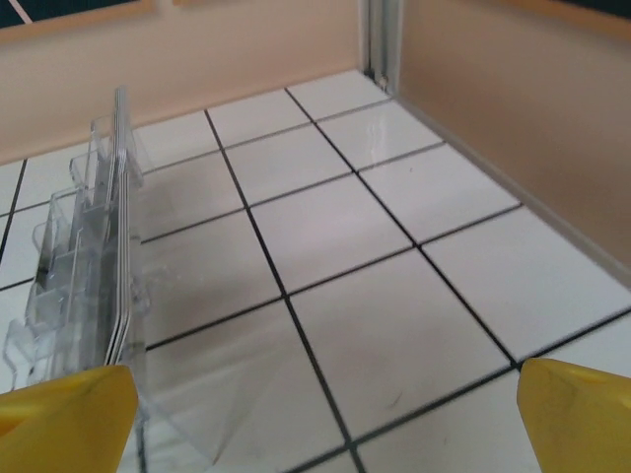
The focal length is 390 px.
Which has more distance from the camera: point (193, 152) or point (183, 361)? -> Point (193, 152).
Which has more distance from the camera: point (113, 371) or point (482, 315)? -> Point (482, 315).
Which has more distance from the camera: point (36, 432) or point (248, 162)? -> Point (248, 162).
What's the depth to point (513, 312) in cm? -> 23.5 cm.
